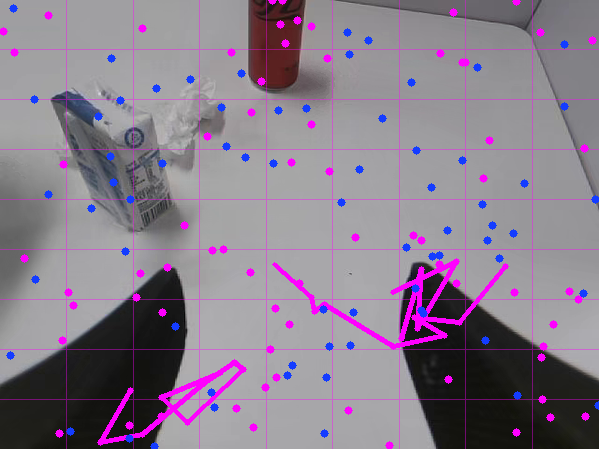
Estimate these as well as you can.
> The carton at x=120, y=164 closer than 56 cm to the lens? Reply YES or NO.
YES.
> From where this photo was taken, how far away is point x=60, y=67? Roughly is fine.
I'd say 48 cm.
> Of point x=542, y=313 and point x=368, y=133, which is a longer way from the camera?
Point x=368, y=133 is deeper.
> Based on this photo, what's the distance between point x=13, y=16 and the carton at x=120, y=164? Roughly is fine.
approx 36 cm
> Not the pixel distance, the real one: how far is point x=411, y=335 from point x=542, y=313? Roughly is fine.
The distance is about 29 cm.
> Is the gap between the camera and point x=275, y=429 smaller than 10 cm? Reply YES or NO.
NO.
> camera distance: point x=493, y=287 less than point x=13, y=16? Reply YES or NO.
YES.
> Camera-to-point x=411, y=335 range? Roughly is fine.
Looks like 11 cm.
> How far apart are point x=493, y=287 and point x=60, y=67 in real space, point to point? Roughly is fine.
Straight line: 47 cm.
